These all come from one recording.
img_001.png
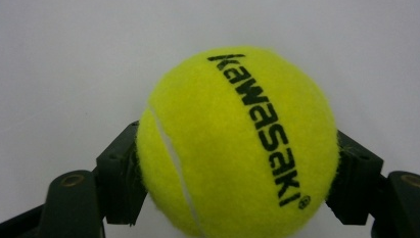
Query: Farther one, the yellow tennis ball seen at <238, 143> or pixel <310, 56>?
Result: pixel <310, 56>
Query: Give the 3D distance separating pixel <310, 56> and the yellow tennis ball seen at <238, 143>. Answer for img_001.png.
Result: 4.5 inches
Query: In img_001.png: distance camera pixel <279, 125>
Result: 2.1 inches
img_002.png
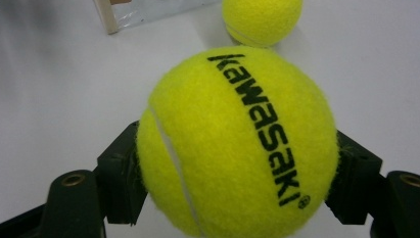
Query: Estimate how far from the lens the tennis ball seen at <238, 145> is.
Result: 2.1 inches
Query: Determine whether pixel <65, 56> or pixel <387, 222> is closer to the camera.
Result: pixel <387, 222>
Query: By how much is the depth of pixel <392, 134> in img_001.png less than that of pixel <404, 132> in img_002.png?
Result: 2.4 inches
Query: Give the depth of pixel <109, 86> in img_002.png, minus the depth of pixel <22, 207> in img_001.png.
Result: 2.8 inches
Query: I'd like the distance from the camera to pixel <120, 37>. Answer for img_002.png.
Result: 8.3 inches
